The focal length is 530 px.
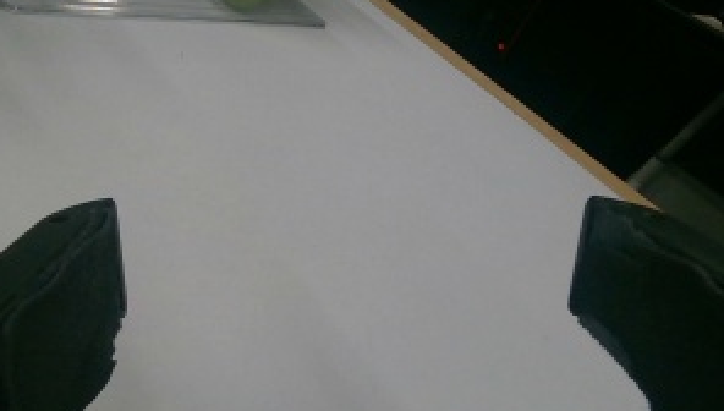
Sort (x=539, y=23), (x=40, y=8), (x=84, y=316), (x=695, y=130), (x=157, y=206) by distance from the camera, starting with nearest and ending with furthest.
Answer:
(x=84, y=316)
(x=157, y=206)
(x=40, y=8)
(x=695, y=130)
(x=539, y=23)

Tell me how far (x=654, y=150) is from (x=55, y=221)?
1.745m

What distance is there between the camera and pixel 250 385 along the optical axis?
0.176m

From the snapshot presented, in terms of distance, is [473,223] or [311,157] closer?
[311,157]

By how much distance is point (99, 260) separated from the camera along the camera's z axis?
0.254 ft

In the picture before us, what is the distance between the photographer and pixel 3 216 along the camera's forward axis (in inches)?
6.91

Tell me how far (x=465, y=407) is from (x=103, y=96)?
0.706 ft

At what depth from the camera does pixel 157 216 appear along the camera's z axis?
0.209 metres

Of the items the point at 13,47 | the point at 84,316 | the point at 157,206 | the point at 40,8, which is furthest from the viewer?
the point at 40,8

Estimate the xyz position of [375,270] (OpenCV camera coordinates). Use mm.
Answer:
(5, 29, 246)

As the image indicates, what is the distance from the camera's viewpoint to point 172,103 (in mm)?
269

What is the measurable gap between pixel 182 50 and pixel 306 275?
0.576 ft

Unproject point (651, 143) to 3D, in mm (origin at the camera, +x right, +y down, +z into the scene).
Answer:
(810, -178, 1589)

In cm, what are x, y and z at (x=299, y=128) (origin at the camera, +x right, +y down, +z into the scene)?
(-3.7, -4.5, 30.6)

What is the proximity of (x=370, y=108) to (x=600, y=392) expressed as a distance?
0.697 ft

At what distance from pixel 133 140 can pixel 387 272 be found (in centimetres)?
13.2

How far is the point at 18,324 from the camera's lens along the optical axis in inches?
2.22

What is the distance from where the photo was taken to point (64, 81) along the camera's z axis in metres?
0.243

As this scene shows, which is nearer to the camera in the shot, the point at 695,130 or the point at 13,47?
the point at 13,47

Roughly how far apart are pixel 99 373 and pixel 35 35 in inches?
9.85

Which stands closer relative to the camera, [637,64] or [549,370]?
[549,370]

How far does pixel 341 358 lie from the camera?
20.2cm

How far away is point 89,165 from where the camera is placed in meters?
0.212
